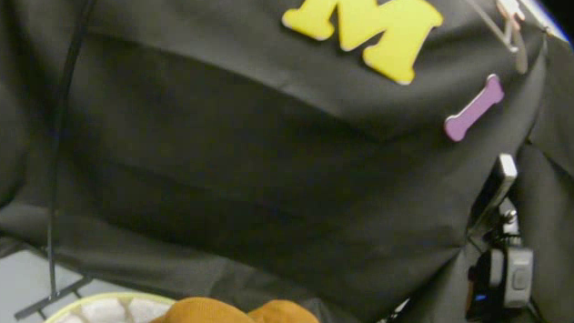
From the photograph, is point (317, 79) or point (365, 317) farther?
point (365, 317)

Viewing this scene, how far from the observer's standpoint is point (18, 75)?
44.5 cm

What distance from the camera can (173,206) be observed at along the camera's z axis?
2.302 ft

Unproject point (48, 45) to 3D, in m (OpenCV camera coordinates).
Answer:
(-0.478, -0.335, 0.443)

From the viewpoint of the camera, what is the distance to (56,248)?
2.178 feet

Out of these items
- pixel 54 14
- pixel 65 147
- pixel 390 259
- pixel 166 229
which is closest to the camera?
pixel 54 14

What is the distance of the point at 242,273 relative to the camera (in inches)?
33.98

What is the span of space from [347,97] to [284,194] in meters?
0.312

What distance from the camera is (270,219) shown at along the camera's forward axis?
77.4cm

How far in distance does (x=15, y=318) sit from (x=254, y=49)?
1.048 m

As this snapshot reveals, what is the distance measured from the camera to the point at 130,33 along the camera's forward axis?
1.576ft

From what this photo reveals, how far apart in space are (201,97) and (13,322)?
0.900 metres

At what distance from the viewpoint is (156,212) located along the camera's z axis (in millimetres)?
704

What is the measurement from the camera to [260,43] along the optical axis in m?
0.556

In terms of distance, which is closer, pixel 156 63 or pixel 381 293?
pixel 156 63

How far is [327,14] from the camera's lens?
1.805 ft

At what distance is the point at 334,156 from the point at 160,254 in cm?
60.2

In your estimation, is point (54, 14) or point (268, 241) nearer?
point (54, 14)

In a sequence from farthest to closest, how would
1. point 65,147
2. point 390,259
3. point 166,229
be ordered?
point 390,259 > point 166,229 > point 65,147

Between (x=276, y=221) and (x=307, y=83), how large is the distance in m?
0.418

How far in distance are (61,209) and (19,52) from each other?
53.8 centimetres

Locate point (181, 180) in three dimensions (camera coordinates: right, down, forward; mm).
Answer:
(-254, 50, 670)

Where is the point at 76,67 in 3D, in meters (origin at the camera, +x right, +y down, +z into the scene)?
(-0.418, -0.259, 0.481)
